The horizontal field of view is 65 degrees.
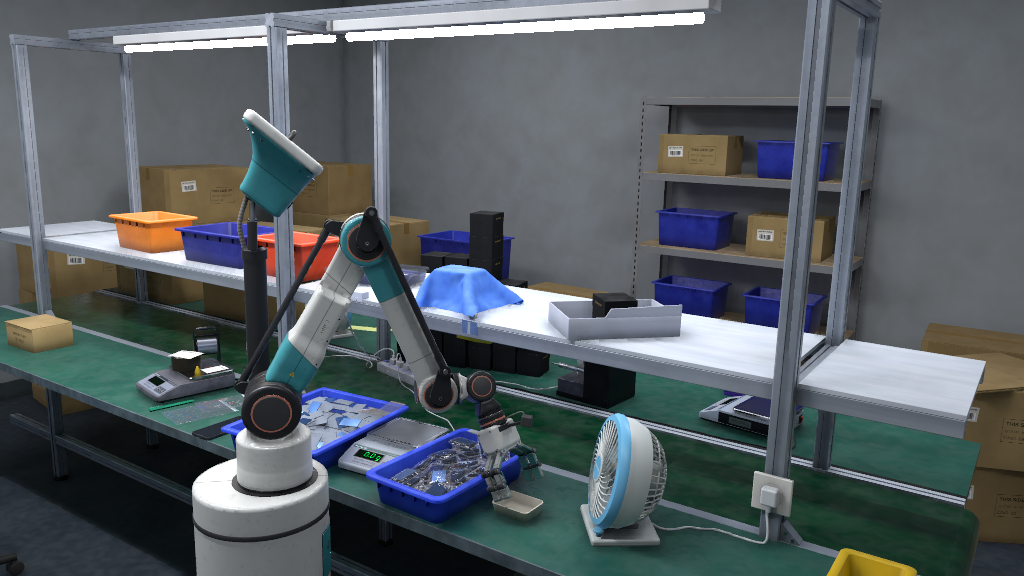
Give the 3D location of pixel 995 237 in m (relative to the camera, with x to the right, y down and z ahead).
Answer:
(2.478, -0.259, 4.115)

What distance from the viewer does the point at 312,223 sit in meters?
5.547

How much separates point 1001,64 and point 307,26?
3422mm

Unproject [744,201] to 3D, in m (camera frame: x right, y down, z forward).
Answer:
(1.394, -0.518, 4.813)

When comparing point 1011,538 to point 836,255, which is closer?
point 836,255

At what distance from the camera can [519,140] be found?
5.639 metres

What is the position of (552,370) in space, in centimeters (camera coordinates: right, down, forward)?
(14.8, 30.2, 294.4)

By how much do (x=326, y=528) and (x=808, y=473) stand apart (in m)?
1.245

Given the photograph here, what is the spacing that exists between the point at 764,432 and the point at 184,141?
4457 millimetres

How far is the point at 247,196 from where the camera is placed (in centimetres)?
181.6

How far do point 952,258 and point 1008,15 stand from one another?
48.17 inches

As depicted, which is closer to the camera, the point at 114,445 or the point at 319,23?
the point at 319,23

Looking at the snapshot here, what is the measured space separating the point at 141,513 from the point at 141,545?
279 mm

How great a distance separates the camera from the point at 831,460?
2200 mm

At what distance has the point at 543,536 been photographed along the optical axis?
1.760 meters

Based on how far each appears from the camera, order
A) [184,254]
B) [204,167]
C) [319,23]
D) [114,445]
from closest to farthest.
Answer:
[319,23]
[184,254]
[114,445]
[204,167]

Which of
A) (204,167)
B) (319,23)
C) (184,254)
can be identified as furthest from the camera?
(204,167)

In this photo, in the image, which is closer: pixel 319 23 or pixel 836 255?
pixel 836 255

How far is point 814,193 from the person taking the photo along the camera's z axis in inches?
63.66

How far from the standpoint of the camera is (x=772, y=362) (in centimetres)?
185.8

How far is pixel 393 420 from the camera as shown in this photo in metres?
2.238

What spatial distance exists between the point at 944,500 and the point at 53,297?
4215 mm

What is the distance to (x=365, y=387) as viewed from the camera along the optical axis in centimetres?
272.5
